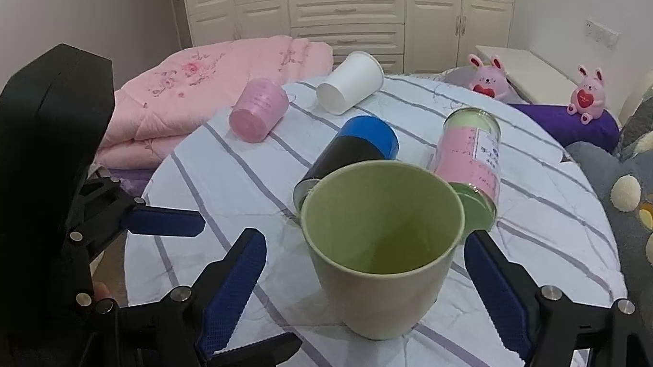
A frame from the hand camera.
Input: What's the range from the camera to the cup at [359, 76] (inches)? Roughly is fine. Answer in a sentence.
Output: The distance from the camera to the cup at [359, 76] is 16in.
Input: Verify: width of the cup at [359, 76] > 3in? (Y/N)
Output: N
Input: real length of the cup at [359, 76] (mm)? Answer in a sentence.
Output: At its longest, the cup at [359, 76] measures roughly 104mm.
